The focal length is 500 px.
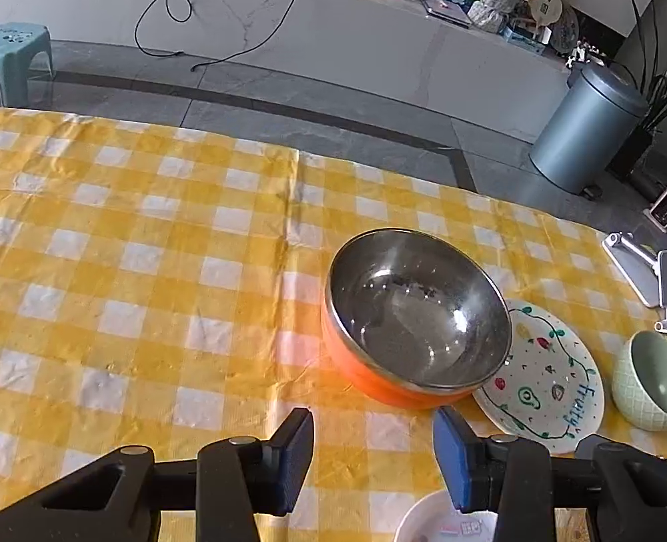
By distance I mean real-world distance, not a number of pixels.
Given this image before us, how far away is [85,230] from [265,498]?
1.073ft

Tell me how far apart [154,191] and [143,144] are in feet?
0.230

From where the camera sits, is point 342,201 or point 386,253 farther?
point 342,201

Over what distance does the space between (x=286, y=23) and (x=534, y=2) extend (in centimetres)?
80.8

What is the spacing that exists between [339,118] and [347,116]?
3.2 cm

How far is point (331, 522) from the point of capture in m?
0.267

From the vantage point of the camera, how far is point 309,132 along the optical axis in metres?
1.254

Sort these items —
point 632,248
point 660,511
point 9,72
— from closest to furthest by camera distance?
point 660,511
point 632,248
point 9,72

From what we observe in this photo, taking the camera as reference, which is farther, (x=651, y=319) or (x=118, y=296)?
(x=651, y=319)

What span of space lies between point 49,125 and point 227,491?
47.1cm

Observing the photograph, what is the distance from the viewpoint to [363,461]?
299mm

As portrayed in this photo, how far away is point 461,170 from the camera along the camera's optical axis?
4.424 feet

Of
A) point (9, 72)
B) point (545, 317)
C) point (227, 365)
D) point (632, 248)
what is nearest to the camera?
point (227, 365)

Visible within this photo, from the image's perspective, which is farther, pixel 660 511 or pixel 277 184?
pixel 277 184

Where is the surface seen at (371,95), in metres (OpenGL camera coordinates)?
(0.110, 0.548, -1.484)

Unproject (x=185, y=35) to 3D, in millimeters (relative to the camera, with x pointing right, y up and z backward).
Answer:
(-445, 691, -1302)

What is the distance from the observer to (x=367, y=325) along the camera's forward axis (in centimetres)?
32.2

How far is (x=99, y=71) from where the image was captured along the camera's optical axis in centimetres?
120.4

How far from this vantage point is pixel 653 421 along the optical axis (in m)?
0.338

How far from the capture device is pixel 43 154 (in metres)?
0.393

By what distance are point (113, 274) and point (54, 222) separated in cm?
7.6

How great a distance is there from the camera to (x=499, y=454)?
95 millimetres

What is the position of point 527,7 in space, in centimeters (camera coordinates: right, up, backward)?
(61.5, 88.0, -138.3)
